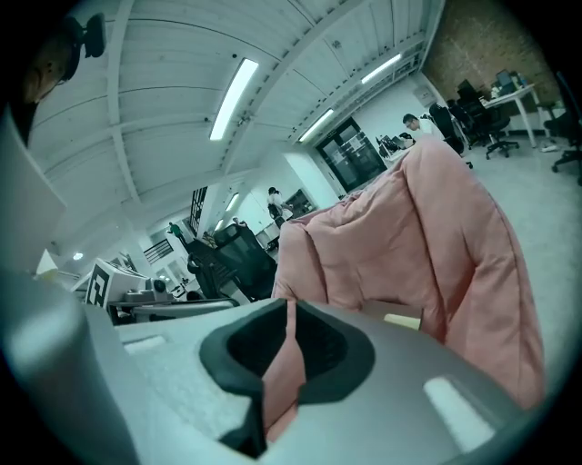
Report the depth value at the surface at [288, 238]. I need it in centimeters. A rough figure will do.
roughly 55 centimeters
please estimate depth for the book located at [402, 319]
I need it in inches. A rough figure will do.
roughly 10 inches
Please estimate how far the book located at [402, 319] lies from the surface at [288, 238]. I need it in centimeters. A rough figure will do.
roughly 45 centimeters
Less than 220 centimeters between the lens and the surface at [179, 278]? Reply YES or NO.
NO
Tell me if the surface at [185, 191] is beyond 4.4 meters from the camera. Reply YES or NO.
NO
